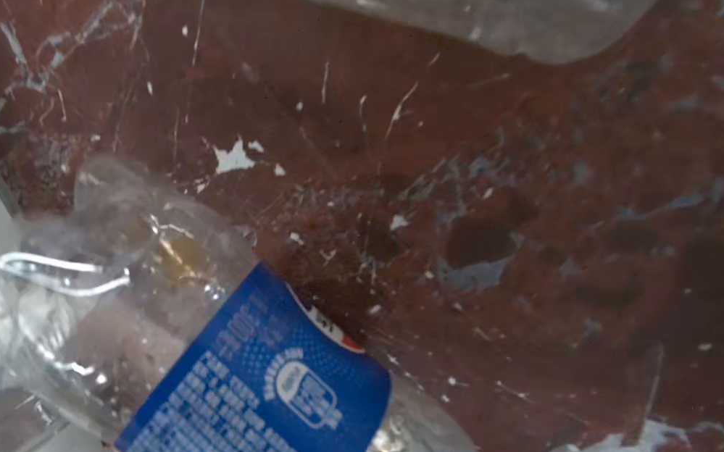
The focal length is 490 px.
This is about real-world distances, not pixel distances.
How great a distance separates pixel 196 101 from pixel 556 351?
124 mm

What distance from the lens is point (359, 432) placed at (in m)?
0.100

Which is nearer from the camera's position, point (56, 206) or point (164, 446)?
point (164, 446)

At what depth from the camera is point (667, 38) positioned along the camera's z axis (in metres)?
0.148

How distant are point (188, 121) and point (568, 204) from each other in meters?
0.108

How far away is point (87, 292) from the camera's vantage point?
3.64 inches

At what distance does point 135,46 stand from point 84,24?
0.018 meters

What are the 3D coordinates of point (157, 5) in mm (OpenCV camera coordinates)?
(-61, -62, 143)

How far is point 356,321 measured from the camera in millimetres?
151

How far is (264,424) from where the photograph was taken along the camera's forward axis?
0.304ft

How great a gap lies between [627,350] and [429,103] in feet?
0.271

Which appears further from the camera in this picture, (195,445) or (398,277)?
(398,277)

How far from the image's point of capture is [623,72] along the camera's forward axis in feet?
0.488

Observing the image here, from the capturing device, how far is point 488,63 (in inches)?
5.80

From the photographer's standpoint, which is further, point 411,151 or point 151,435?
point 411,151

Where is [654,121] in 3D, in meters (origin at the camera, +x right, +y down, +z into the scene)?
(0.069, -0.023, 0.150)

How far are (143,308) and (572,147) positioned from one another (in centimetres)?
11.7

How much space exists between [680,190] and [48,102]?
18.0 cm

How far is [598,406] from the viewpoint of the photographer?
15.4 cm

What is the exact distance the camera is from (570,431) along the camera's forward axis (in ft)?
0.506

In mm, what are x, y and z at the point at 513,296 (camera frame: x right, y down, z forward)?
(40, 20, 152)
